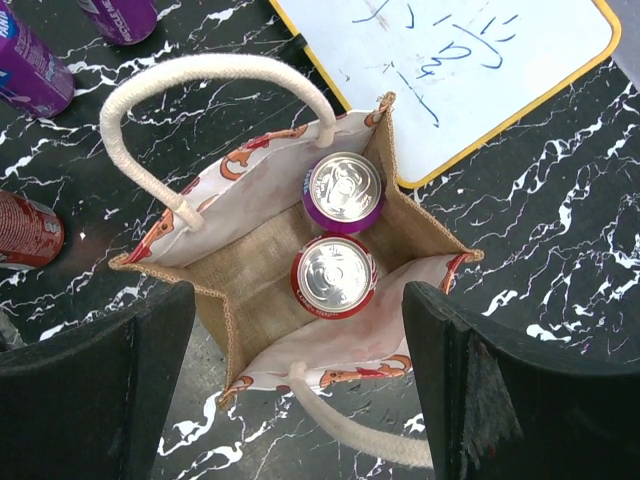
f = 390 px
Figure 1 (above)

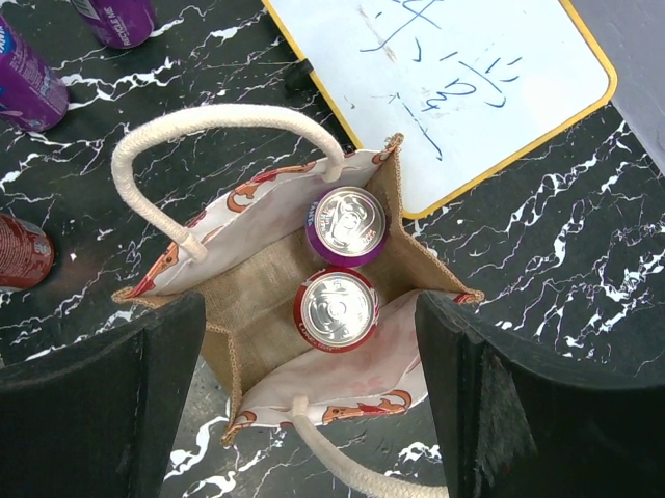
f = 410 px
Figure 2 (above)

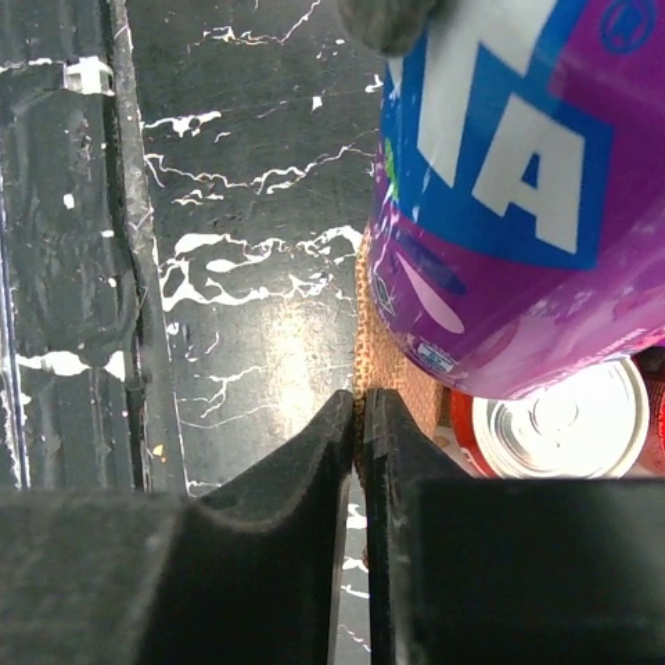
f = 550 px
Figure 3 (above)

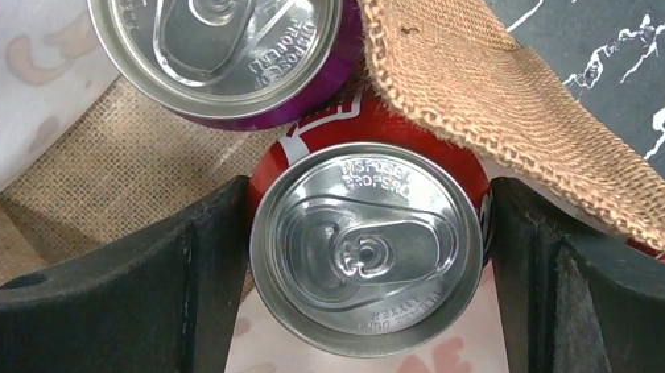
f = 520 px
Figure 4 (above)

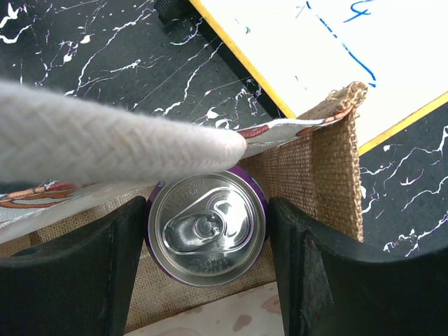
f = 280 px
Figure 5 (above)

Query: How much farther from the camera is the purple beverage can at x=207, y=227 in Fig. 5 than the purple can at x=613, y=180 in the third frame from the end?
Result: 7.8cm
